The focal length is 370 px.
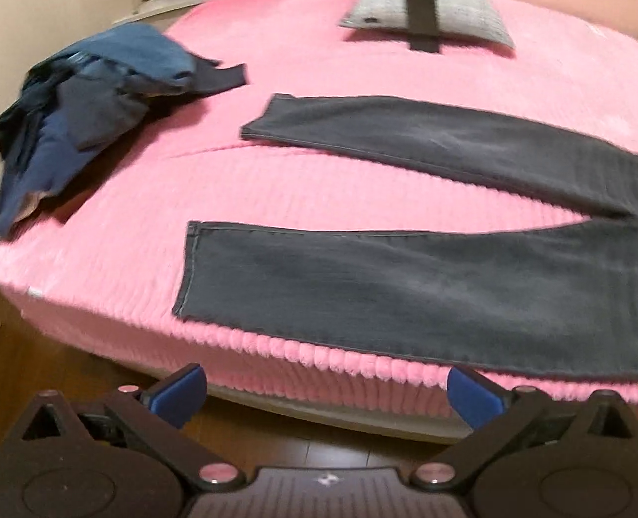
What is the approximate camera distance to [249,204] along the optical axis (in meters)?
0.496

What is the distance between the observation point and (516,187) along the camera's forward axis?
0.451m

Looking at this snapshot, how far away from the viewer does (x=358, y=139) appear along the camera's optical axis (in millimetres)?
527

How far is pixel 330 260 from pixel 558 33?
100.5 cm

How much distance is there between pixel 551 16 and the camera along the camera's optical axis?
84.1 cm

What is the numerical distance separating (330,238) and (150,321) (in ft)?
0.783

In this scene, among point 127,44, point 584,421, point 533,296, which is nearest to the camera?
point 584,421

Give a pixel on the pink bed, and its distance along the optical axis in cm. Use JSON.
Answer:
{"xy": [334, 61], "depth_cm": 68.8}

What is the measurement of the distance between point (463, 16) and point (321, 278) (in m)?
0.674

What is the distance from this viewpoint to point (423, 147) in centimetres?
50.7

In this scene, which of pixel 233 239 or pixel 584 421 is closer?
pixel 584 421

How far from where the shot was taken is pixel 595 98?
0.573 metres

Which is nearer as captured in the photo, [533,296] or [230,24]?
[533,296]

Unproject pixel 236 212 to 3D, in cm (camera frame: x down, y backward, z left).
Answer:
(-6.4, -49.1, 11.2)

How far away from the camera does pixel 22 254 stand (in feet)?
1.685

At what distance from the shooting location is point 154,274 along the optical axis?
0.448 meters

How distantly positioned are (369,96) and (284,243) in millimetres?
314

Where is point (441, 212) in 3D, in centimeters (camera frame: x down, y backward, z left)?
(-6.0, -45.0, -15.3)
